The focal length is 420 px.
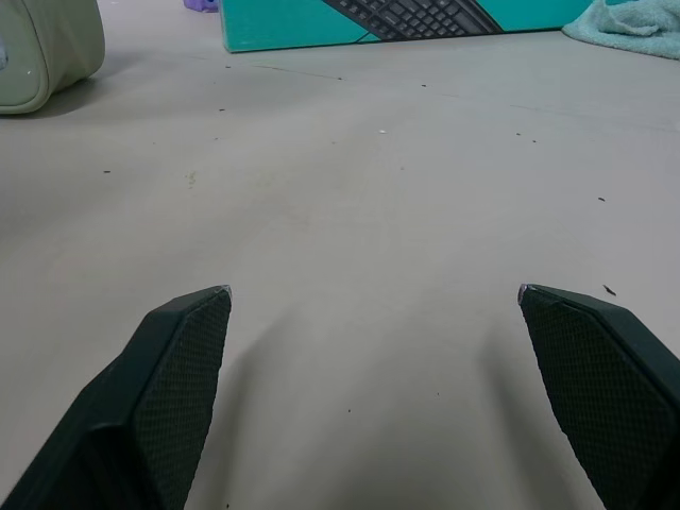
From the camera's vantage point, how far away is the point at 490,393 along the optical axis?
119 mm

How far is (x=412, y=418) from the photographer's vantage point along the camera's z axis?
0.376 feet

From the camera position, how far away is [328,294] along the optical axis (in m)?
0.149

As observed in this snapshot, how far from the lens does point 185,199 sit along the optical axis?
0.193 meters

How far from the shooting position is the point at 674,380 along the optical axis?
61 millimetres

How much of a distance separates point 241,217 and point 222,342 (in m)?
0.097

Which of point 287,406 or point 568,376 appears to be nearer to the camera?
point 568,376

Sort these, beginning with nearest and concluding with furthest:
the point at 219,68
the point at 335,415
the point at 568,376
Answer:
the point at 568,376
the point at 335,415
the point at 219,68

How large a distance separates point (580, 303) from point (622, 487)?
1.24 inches

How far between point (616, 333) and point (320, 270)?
4.10 inches

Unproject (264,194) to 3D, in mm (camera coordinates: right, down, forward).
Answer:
(-33, -28, 198)

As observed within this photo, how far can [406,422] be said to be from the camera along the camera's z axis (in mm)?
114

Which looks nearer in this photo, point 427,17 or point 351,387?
point 351,387

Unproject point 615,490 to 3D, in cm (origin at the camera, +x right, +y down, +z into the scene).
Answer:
(4.6, 3.9, 6.8)

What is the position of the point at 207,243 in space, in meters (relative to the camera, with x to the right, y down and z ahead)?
(-0.051, -0.004, 0.169)

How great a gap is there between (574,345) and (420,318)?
63mm

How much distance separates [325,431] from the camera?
0.112m

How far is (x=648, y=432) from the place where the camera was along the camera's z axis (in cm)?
6.1

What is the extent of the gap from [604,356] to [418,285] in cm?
8.4

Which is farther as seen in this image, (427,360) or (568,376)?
(427,360)

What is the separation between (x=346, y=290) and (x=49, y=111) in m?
0.251

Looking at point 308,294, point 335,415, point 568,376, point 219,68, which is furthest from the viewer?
point 219,68

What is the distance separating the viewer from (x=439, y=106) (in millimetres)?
291
